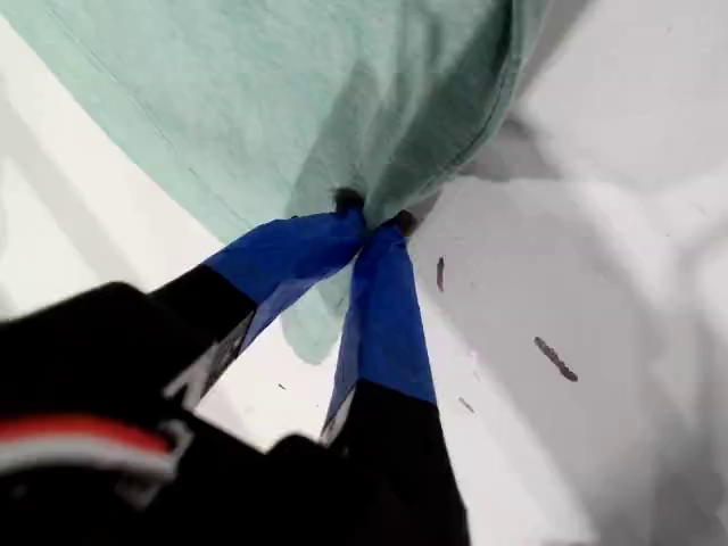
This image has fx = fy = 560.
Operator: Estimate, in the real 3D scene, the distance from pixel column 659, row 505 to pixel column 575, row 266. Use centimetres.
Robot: 9.5
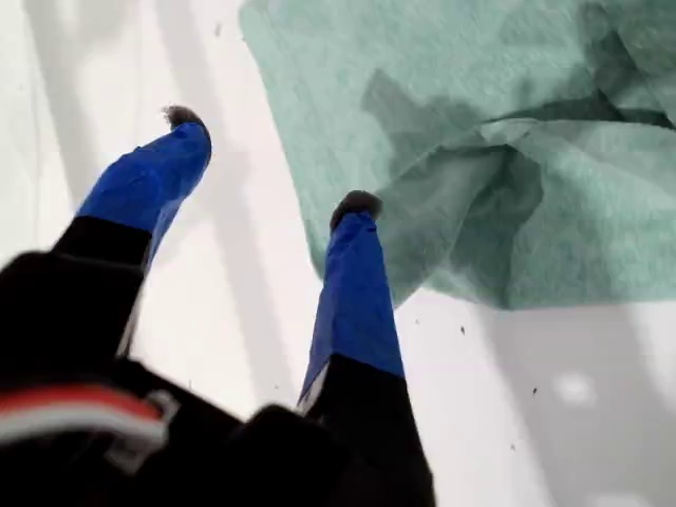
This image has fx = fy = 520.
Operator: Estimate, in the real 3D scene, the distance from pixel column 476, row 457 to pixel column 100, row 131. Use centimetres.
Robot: 33.8
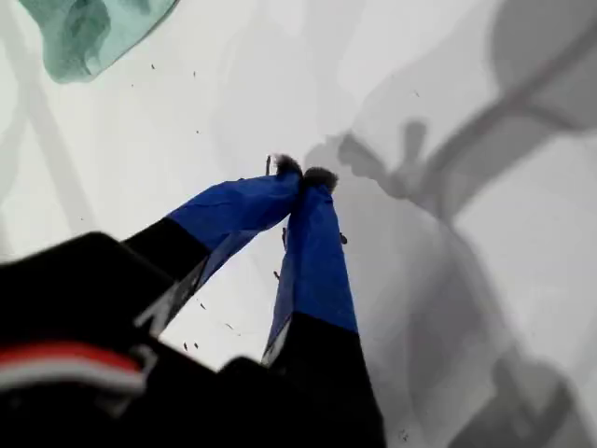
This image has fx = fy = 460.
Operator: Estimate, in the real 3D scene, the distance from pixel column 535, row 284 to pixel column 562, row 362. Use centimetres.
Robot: 2.9
